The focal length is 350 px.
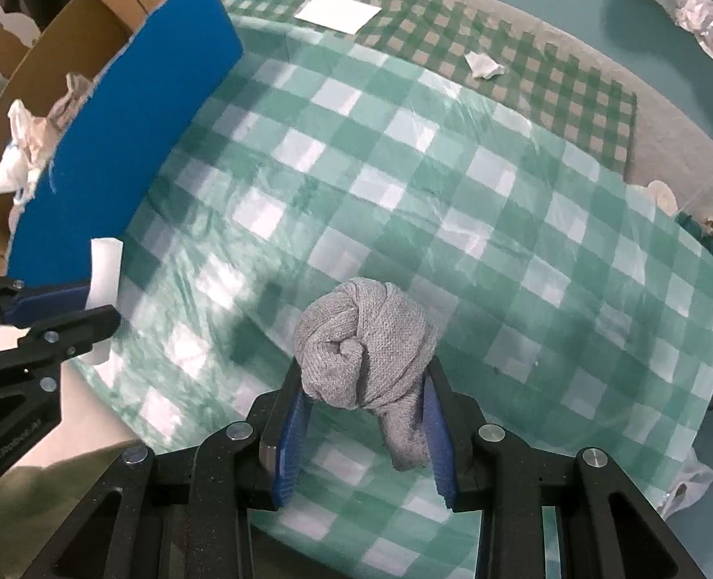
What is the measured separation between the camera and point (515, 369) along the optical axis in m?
0.224

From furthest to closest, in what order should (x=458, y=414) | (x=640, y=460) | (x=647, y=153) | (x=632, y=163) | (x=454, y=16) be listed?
(x=632, y=163) → (x=647, y=153) → (x=454, y=16) → (x=640, y=460) → (x=458, y=414)

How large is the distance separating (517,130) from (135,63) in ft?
0.970

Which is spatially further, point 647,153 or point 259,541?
point 647,153

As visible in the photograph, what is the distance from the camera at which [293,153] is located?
0.256 m

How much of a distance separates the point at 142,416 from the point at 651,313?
0.426 m

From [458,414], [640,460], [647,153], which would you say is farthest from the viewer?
[647,153]

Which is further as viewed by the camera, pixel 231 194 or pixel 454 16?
pixel 454 16

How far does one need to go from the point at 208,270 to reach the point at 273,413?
0.633 ft

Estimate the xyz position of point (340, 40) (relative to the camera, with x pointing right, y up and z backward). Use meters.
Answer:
(-0.016, 0.227, -0.266)

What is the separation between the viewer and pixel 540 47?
23.02 inches

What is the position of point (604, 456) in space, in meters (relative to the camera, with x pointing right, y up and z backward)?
(0.058, -0.040, -0.061)

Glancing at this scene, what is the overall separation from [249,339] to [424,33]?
2.396ft

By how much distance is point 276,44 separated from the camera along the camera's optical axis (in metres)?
0.272

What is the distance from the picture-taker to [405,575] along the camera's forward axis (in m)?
0.209

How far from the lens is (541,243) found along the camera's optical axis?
0.761 feet

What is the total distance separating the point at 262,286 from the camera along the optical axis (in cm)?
24.5

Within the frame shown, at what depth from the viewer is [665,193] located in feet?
2.085

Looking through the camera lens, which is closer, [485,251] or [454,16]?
[485,251]

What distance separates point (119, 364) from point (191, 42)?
0.271 m

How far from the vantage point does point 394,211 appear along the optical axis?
0.244 m

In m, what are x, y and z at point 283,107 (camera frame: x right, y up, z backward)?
(-0.061, 0.150, -0.262)

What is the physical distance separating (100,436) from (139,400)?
0.467 metres
